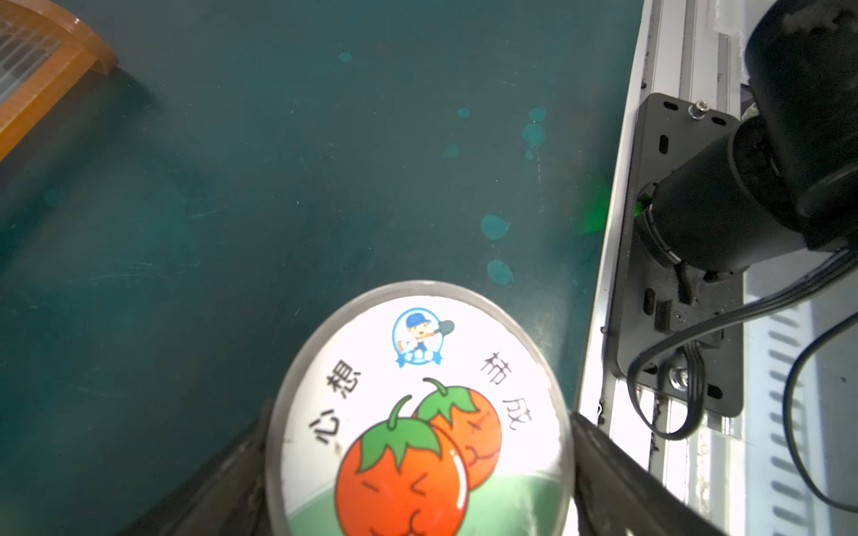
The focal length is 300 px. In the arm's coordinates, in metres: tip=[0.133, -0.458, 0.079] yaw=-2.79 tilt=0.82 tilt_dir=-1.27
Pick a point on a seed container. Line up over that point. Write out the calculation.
Seed container: pixel (418, 418)
Spot straight below the gripper: (424, 429)
Offset right in the picture ≈ -0.003 m
Offset up in the picture ≈ 0.004 m
Picture right, in the arm's axes = (cos(yaw), sin(yaw)) = (cos(-2.79), sin(-2.79)) = (-0.939, -0.344)
Picture up, in the arm's axes = (-sin(yaw), cos(yaw)) = (0.344, -0.939)
Move = offset right · picture right + offset up · picture up = -0.003 · (-0.939, -0.344) + 0.004 · (0.344, -0.939) = (0.004, -0.003) m
New position = tip + move = (0.133, -0.458) + (0.004, -0.003) = (0.137, -0.461) m
Length of the move = √(0.004² + (-0.003)²) = 0.005 m
Already lined up (within 0.02 m)? 0.005 < 0.02, so yes
